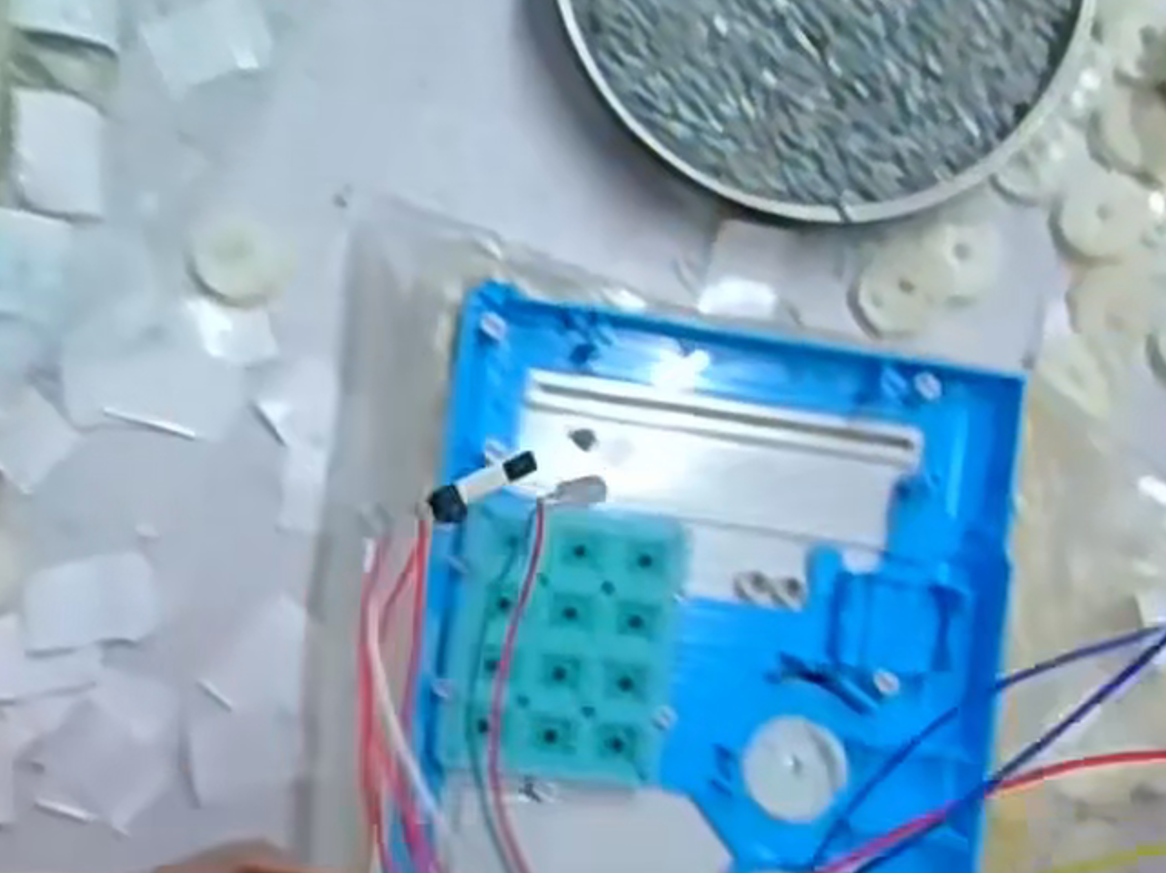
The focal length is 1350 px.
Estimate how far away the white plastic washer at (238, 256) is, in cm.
33.6
